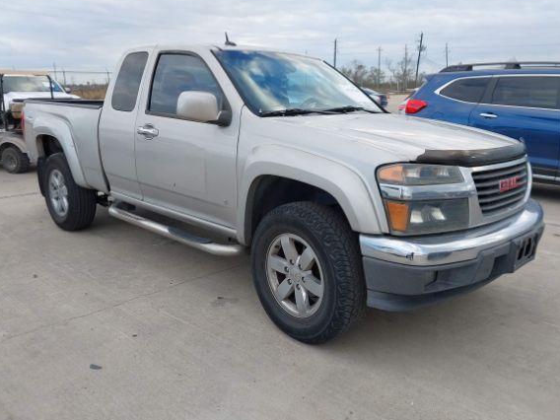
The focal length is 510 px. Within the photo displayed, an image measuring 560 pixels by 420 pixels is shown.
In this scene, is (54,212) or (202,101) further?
(54,212)

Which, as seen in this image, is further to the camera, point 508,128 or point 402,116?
point 508,128

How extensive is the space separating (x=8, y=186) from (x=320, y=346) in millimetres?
6917

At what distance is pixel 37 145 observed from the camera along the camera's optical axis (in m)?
5.63

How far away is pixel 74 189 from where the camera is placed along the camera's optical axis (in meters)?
5.16

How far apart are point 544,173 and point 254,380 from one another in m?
5.44

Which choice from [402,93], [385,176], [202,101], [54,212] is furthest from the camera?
[402,93]

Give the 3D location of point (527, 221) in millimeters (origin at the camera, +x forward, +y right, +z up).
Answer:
(3162, 1534, -70)

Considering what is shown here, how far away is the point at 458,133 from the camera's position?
3.30 metres

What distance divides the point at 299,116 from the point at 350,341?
150 cm

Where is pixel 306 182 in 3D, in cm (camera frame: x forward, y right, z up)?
(296, 15, 16)

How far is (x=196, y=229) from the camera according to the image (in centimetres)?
551

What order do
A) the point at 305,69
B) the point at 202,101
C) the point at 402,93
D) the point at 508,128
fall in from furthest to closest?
the point at 402,93
the point at 508,128
the point at 305,69
the point at 202,101

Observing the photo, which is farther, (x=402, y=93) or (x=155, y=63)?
(x=402, y=93)

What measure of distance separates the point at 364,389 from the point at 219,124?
6.28 feet

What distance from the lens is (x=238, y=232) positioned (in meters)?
3.53

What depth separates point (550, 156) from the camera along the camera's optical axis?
21.5 feet

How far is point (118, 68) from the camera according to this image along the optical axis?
463 cm

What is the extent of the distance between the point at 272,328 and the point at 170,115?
1.81 metres

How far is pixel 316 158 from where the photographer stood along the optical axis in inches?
115

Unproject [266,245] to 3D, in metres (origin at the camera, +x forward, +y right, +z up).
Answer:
(3.24, -0.08, -0.22)

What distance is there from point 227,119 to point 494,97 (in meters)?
5.01

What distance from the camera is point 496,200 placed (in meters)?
2.95
